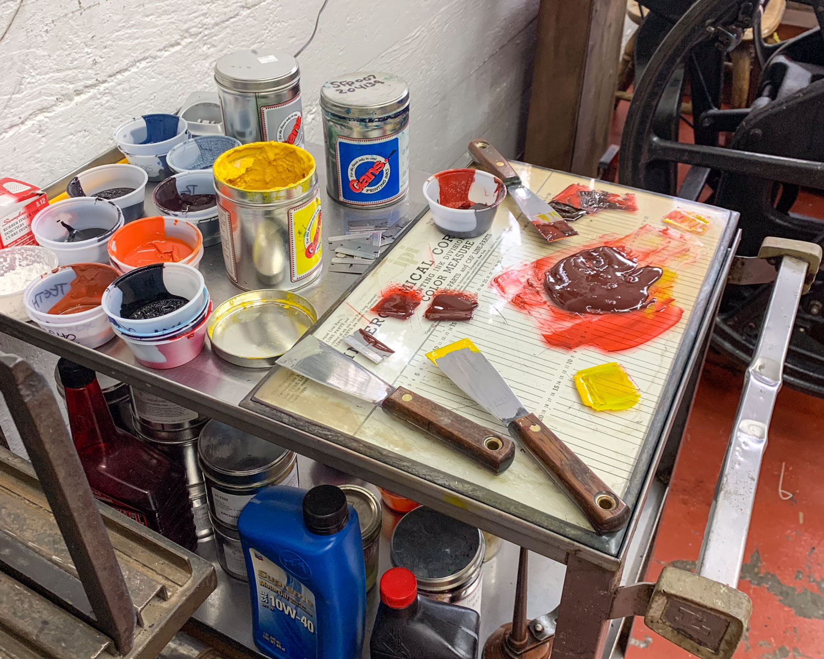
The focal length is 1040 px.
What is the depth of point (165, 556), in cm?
85.9
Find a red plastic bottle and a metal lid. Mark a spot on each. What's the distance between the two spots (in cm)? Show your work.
Red plastic bottle: at (125, 462), depth ≈ 105.4 cm
Metal lid: at (239, 456), depth ≈ 104.4 cm
Difference across the image ≈ 11.8 cm
Depth difference = 105.4 − 104.4 = 1.0 cm
Total distance = √(difference across the image² + depth difference²) = √(11.8² + 1.0²) = 11.8 cm
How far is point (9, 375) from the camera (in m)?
0.67
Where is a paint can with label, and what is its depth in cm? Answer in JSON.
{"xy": [268, 216], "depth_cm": 95.1}
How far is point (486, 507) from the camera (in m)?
0.82
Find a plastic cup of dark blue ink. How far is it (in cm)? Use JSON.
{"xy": [113, 187], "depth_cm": 110.6}
